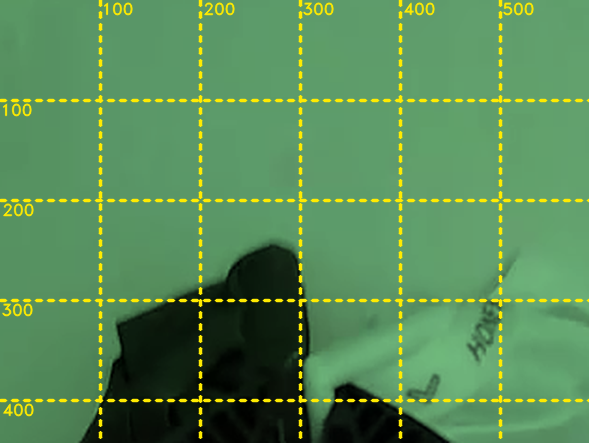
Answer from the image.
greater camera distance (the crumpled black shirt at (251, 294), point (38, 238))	point (38, 238)
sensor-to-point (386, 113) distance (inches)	17.6
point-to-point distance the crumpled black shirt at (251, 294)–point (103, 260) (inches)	4.6
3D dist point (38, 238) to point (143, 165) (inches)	3.0
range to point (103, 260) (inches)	19.0
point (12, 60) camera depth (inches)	23.4
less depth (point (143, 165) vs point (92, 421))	point (92, 421)
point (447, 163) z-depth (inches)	16.4
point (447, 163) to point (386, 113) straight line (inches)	2.0
